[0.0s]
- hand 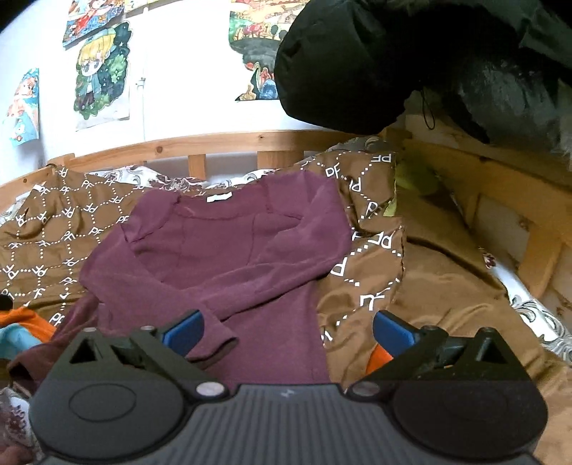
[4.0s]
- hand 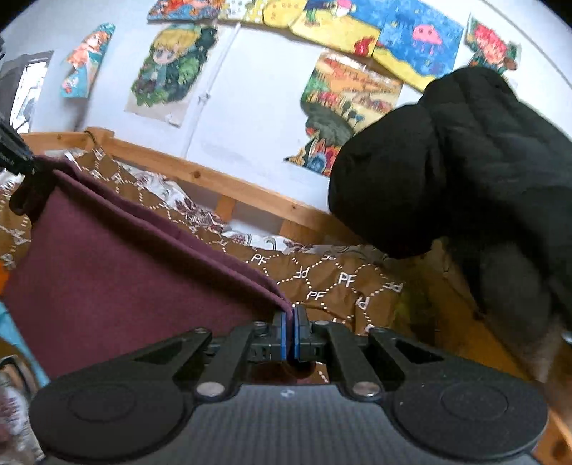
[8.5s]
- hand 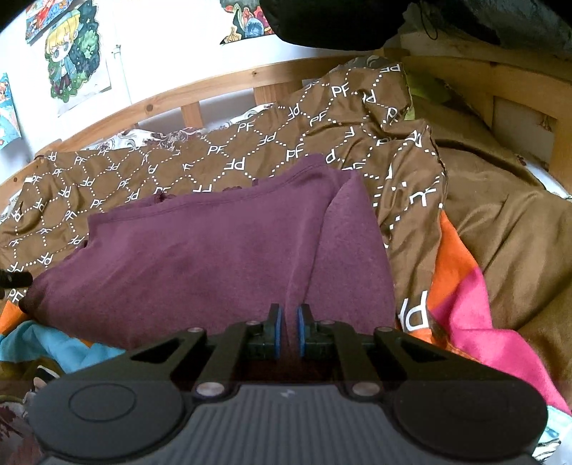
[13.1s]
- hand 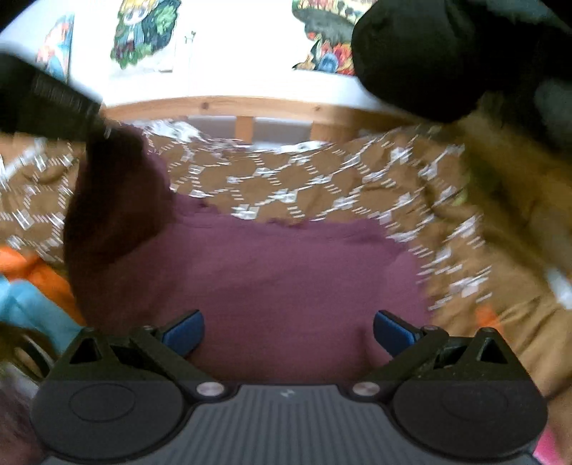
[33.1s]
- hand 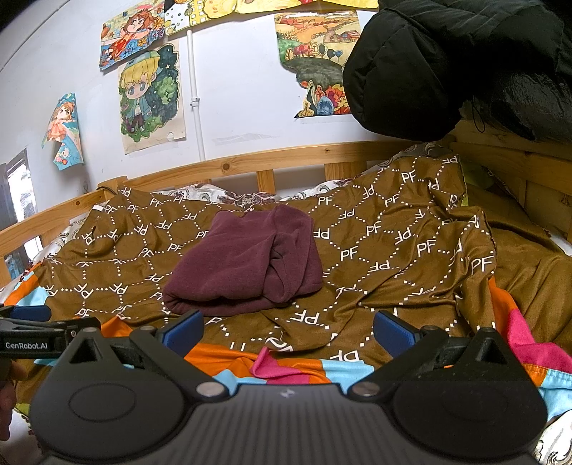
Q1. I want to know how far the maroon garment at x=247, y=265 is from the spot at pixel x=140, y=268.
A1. 26.4 cm.

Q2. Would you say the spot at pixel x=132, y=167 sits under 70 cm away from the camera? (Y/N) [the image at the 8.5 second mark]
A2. Y.

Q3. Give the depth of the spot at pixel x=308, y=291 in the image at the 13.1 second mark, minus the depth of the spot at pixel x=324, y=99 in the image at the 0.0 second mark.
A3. -13.7 cm.

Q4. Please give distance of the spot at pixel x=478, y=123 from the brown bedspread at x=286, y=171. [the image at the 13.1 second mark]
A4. 47.0 cm.

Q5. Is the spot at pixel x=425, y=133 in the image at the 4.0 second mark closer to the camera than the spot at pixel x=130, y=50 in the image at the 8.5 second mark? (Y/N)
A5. Y.

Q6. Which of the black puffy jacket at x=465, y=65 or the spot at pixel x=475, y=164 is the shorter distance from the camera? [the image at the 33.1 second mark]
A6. The black puffy jacket at x=465, y=65.

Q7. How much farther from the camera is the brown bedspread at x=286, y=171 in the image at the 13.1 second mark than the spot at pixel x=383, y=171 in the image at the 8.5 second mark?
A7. 19.3 cm.

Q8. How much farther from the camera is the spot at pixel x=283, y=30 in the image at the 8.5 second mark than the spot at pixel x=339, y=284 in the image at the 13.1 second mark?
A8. 8.6 cm.

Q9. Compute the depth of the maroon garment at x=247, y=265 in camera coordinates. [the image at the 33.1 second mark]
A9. 34.1 cm.

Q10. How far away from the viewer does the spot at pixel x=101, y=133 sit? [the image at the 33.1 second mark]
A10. 71.7 cm.

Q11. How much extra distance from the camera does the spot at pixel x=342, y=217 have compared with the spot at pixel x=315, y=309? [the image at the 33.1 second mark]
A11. 17.1 cm.

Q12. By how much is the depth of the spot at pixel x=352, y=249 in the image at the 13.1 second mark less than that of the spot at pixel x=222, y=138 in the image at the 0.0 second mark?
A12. 33.5 cm.

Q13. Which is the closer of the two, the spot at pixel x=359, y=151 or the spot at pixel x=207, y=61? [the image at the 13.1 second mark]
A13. The spot at pixel x=359, y=151.

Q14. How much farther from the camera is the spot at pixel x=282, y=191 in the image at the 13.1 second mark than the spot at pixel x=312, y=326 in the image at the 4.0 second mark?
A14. 30.6 cm.

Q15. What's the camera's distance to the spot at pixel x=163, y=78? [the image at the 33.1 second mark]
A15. 64.8 cm.

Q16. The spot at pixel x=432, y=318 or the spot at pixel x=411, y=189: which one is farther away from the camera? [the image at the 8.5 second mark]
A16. The spot at pixel x=411, y=189.

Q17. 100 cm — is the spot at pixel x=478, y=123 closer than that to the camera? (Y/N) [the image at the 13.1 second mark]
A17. Y.

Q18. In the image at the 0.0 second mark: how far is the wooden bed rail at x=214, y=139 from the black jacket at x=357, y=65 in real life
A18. 42.1 cm.

